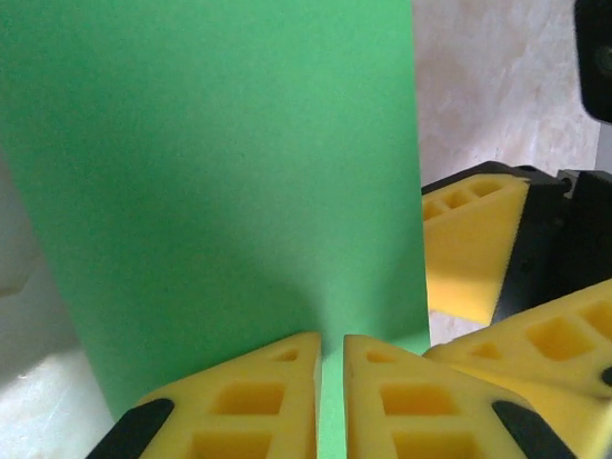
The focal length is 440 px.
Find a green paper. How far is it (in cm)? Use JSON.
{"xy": [197, 89], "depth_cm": 7.0}
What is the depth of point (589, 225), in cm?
14.6
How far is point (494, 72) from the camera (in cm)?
24.2
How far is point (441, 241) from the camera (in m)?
0.143
